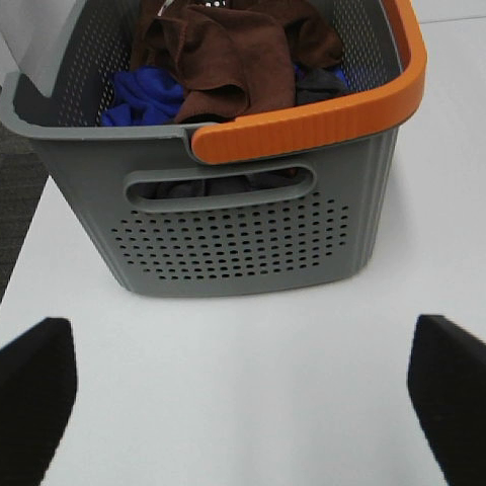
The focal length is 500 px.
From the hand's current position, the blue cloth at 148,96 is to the left.
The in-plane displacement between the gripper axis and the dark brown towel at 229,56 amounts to 0.2 in left and 2.0 in up.
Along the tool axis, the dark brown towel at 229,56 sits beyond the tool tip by 14.5 in.
